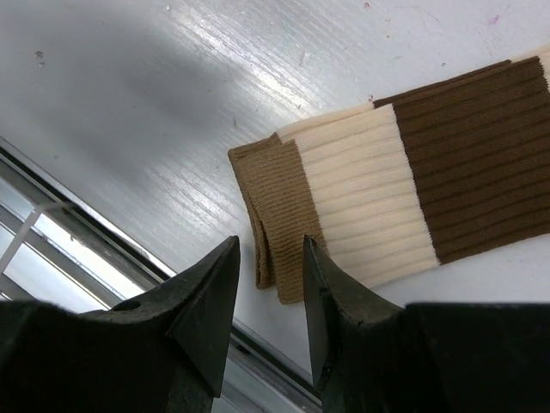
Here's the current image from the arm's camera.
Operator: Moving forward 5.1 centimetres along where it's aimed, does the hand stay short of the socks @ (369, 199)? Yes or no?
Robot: no
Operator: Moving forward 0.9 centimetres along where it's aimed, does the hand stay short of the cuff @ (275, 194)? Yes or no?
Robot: yes
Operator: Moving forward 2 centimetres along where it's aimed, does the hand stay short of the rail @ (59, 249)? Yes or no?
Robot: no
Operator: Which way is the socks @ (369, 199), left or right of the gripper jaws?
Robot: right
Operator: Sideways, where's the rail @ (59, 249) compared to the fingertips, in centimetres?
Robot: 10.7 to the left
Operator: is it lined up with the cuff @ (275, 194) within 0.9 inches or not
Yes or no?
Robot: yes
